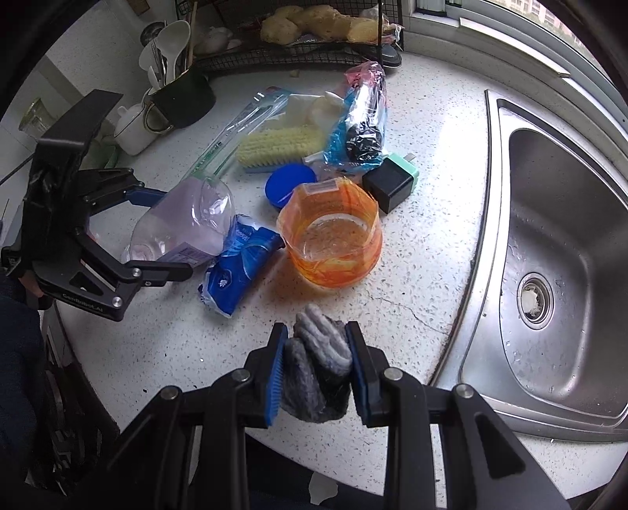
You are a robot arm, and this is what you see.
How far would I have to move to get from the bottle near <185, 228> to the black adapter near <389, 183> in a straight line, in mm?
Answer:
About 150 millimetres
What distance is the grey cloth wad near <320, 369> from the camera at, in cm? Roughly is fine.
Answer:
About 9 centimetres
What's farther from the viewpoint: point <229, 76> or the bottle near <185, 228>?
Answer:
Point <229, 76>
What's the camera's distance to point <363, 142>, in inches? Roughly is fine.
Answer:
About 6 inches
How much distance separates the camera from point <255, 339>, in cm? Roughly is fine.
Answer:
About 18 centimetres
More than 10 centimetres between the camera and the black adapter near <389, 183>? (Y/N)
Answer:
Y
